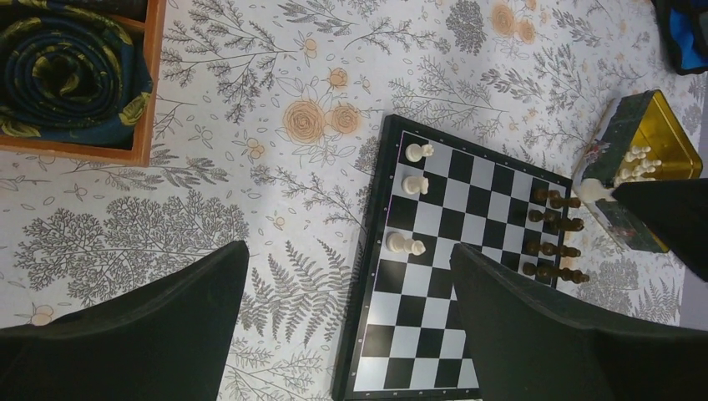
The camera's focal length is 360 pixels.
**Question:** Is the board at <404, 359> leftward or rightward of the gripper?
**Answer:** Right.

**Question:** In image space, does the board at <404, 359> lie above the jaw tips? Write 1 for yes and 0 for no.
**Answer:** 0.

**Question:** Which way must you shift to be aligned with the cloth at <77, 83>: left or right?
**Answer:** Left.

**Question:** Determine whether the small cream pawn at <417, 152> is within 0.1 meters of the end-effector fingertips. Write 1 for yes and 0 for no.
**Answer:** 0

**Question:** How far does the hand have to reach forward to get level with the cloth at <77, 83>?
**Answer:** Approx. 0.121 meters.

